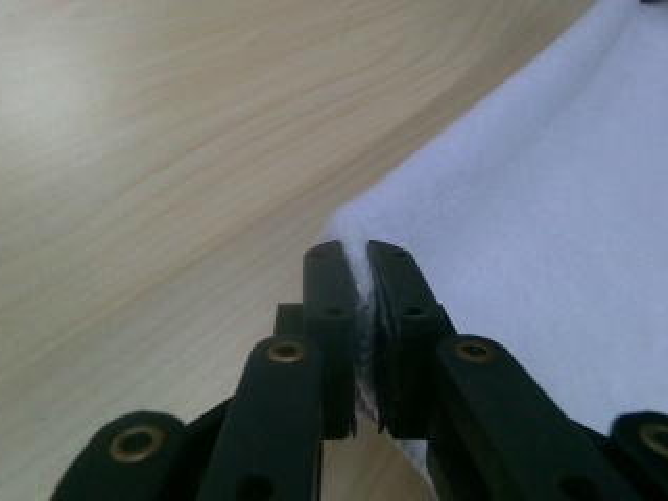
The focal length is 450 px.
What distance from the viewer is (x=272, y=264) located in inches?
7.47

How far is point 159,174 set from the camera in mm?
200

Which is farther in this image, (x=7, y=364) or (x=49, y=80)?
(x=49, y=80)

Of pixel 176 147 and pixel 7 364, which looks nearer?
pixel 7 364

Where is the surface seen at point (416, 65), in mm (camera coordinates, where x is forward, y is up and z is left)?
(310, 126, -56)

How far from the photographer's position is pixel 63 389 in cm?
14.1

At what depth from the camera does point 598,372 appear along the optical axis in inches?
7.51

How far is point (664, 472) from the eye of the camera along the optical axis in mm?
55

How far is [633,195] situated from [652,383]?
0.111m

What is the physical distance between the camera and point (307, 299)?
0.084 m

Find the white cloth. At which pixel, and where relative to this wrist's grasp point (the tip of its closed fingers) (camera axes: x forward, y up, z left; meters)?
[579,220], offset (0.118, 0.023, -0.119)

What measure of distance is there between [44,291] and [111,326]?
0.091 feet

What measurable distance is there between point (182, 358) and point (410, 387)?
0.341ft

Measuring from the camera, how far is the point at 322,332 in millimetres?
78

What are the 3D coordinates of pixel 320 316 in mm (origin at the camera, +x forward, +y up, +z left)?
(78, -11, 2)

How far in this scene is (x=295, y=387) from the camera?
64mm

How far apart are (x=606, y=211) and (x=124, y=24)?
0.285 m

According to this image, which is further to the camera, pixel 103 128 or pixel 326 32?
pixel 326 32
